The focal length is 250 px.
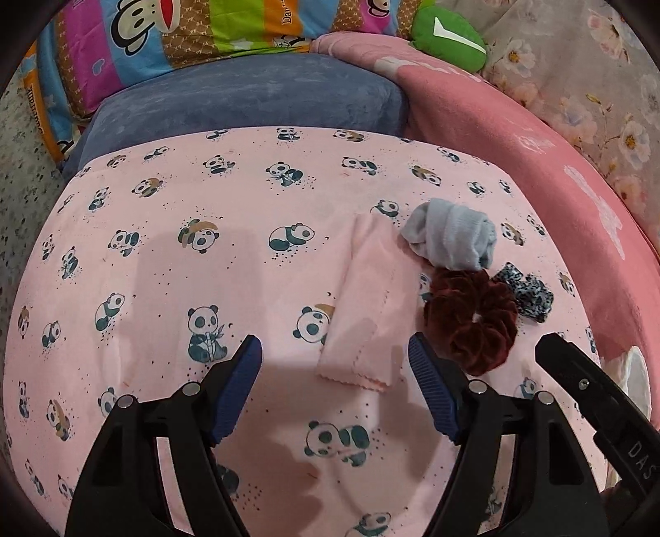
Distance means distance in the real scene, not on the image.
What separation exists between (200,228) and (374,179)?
157 mm

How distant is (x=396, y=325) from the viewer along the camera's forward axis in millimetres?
153

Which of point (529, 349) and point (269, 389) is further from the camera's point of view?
point (529, 349)

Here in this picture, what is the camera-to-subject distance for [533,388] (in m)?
0.140

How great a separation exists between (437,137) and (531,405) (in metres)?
0.557

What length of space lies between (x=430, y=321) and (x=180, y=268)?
0.165 m

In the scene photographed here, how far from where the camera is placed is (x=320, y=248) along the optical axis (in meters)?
0.174

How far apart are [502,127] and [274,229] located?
1.507 ft

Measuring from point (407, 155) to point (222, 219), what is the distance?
0.211 meters

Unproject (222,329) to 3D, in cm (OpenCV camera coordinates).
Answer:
(-6.6, 3.4, 13.5)

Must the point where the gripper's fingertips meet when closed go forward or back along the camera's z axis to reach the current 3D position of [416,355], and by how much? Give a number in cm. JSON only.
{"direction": "back", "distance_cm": 2.6}

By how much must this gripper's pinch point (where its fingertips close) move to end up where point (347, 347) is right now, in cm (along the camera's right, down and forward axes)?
(0.6, 0.9, 0.9)

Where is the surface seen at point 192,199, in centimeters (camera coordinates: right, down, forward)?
(-12.2, -6.0, 18.4)

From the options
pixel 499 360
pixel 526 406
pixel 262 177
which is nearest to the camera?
pixel 526 406

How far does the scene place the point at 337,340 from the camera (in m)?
0.141

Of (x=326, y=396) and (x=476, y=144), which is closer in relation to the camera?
(x=326, y=396)

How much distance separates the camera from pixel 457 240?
142 mm

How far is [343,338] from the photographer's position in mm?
142

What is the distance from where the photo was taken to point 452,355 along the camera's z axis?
129 millimetres

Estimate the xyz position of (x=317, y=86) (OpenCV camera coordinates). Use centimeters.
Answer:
(-3.7, -36.8, 41.0)

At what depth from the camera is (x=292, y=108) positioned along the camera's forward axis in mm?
379

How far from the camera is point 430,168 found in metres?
0.259

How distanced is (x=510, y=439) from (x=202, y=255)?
255 millimetres

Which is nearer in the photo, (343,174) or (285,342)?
(285,342)

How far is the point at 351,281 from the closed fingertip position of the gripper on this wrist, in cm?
4.5

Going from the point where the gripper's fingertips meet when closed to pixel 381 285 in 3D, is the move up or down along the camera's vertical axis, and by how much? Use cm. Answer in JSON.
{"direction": "up", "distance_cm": 2.5}

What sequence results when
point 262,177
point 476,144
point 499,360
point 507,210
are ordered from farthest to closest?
point 476,144, point 507,210, point 262,177, point 499,360
